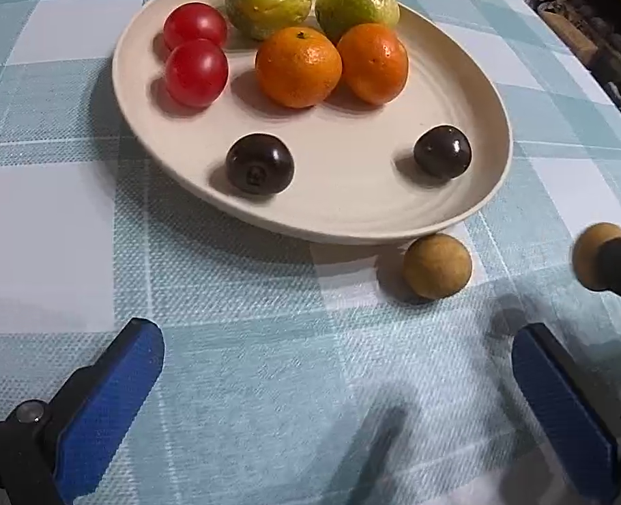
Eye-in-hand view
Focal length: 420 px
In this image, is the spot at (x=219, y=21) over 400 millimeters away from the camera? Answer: no
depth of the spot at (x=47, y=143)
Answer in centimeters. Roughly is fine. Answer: 15 centimeters
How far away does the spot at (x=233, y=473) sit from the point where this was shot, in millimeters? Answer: 115 millimeters
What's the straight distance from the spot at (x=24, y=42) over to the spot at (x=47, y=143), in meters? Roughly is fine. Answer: 0.09 meters
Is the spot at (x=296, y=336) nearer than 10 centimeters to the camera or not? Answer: no
